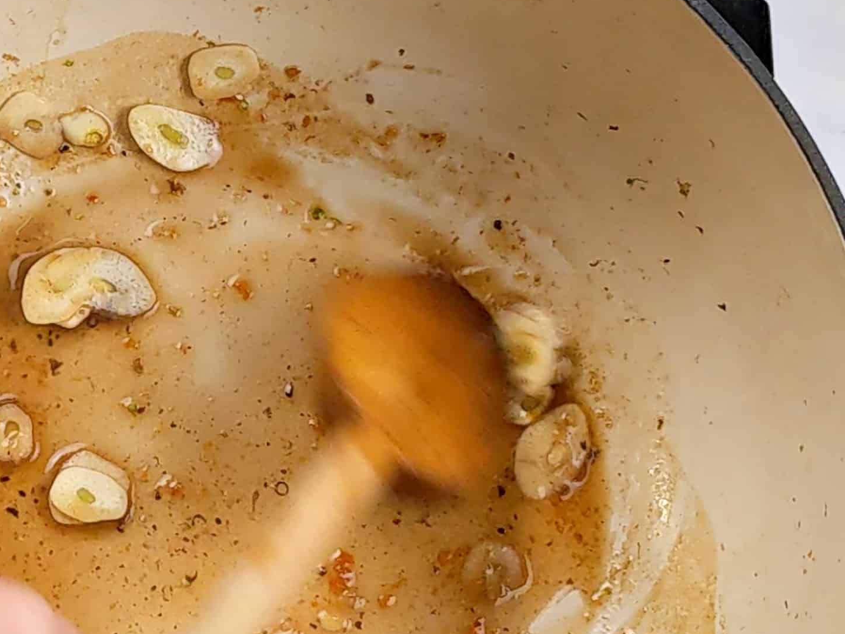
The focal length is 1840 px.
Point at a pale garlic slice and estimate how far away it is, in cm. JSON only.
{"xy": [84, 287], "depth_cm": 42.0}
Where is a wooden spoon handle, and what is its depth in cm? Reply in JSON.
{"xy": [273, 569], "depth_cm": 41.9}
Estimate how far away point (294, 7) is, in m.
0.418
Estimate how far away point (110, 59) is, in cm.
42.3
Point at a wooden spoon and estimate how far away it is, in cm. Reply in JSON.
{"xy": [391, 429], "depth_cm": 42.7}
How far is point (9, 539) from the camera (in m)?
0.412
